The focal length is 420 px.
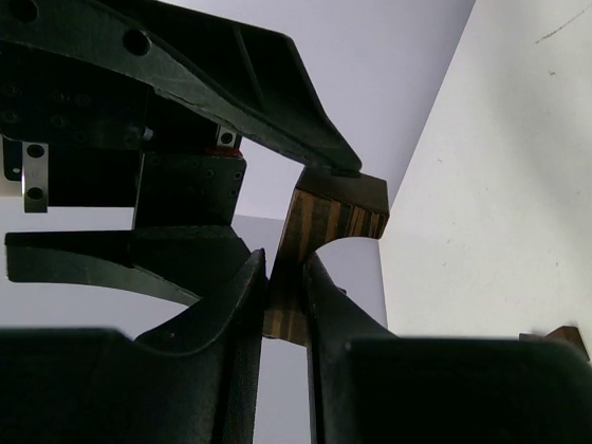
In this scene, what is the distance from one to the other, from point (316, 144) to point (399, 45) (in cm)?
67.3

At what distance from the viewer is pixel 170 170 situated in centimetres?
19.1

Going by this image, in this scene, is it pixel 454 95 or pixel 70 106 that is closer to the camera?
pixel 70 106

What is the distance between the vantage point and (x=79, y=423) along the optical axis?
3.1cm

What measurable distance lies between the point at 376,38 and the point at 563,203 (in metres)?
0.454

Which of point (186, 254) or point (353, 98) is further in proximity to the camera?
point (353, 98)

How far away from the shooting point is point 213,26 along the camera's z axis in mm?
153

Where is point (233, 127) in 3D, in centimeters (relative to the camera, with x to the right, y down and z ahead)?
(-2.0, -3.1, 13.4)

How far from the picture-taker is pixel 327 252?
3.284ft

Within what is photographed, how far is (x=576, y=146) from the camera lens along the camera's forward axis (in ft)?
1.218

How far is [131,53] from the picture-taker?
13.0 cm

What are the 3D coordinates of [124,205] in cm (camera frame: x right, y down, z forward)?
(-8.4, -0.8, 20.3)

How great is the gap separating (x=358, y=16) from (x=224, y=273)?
0.630 m

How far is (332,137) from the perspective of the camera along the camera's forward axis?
12.8cm

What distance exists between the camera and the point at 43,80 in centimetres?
14.9

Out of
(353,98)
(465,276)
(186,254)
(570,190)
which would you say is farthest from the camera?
(353,98)

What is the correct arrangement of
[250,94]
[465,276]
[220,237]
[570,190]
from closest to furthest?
[250,94]
[220,237]
[570,190]
[465,276]

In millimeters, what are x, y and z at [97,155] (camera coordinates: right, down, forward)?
(-90, -30, 187)

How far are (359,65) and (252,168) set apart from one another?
329 millimetres

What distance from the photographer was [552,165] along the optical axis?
401 millimetres

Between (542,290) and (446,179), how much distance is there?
29.0cm

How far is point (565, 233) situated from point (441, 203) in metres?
0.295

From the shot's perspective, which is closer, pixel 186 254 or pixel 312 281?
pixel 312 281
